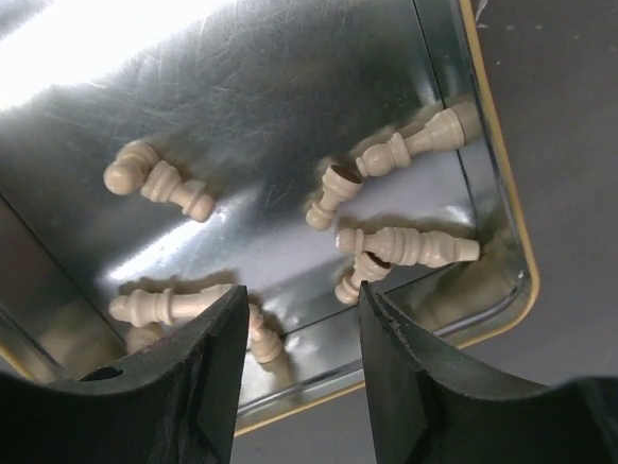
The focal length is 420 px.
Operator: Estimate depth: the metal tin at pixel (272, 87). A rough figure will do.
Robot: 16 centimeters.
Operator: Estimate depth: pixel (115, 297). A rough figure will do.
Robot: 20 centimeters.
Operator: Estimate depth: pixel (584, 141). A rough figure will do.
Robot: 19 centimeters.
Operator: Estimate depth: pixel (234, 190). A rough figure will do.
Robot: 18 centimeters.
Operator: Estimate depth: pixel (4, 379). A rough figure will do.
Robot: 4 centimeters.
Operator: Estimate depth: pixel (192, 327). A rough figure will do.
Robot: 10 centimeters.
